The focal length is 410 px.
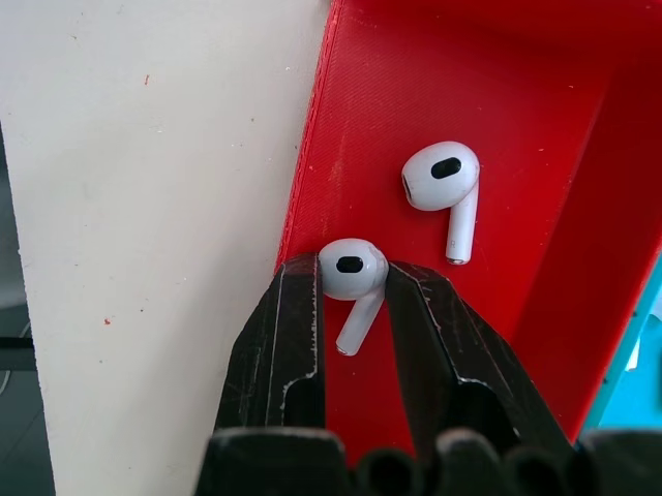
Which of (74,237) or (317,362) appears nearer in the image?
(317,362)

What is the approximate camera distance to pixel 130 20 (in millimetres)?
96

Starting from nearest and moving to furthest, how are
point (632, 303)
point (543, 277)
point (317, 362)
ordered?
1. point (317, 362)
2. point (632, 303)
3. point (543, 277)

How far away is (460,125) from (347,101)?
0.029m

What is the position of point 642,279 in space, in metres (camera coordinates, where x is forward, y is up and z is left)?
(0.086, -0.007, -0.067)

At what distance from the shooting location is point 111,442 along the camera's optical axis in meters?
0.121

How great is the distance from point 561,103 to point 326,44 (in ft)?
0.199

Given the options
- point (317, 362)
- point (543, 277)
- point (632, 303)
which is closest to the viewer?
point (317, 362)

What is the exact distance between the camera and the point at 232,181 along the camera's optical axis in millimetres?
105

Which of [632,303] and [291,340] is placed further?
[632,303]

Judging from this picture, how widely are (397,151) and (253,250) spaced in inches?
1.77

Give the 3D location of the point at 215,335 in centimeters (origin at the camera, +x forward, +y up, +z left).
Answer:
(11.4, -2.5, 3.1)

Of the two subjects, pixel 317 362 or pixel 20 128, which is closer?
pixel 317 362

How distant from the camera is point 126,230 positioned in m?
0.107

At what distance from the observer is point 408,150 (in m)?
0.103

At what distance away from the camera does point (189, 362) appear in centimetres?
11.6

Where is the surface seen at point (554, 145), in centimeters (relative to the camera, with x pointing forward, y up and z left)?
(10.5, 2.6, -5.9)

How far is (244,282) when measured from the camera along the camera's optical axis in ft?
0.364

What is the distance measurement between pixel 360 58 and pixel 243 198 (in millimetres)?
44

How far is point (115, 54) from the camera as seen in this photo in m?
0.098

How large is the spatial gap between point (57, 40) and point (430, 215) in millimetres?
100

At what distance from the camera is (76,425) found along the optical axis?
119mm
